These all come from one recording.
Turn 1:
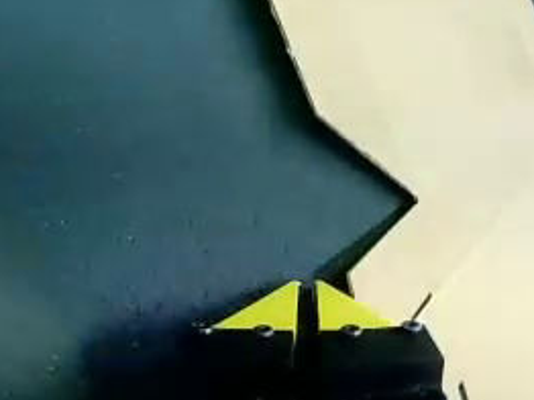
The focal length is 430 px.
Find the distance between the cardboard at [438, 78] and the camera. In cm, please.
17 cm
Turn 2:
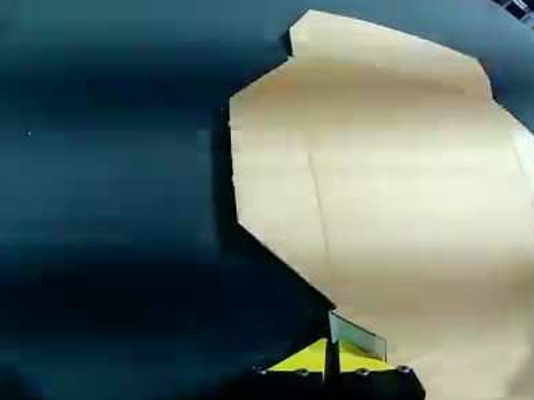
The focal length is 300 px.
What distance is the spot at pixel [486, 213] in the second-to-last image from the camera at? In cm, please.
18 cm
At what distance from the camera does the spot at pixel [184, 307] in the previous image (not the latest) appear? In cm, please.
10 cm
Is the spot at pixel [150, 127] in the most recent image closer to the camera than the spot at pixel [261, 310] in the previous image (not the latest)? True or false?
false
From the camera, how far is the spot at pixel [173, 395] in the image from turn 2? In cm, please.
10 cm
